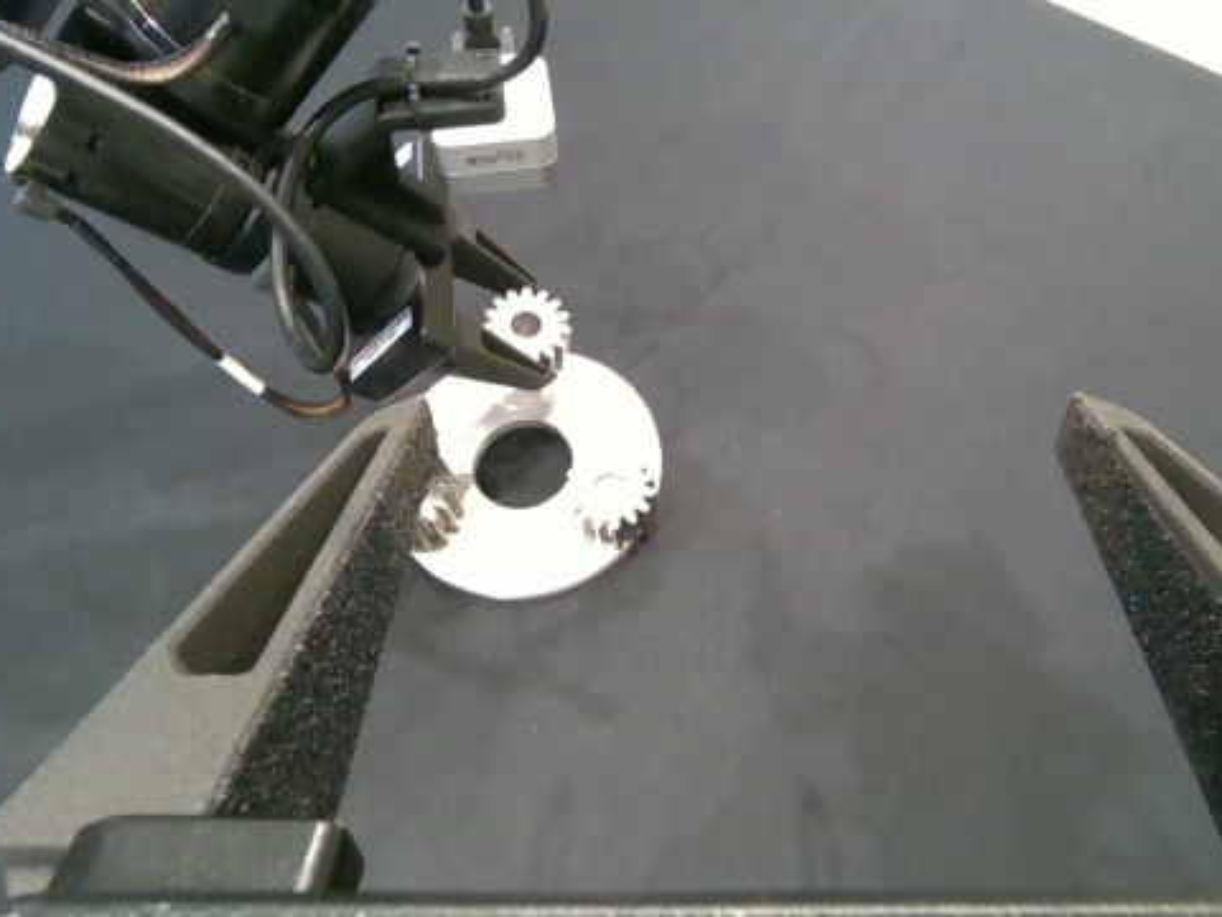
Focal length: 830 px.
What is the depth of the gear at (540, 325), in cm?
35.7
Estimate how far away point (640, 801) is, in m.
0.348
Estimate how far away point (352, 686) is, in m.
0.092
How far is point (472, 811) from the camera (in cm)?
34.7
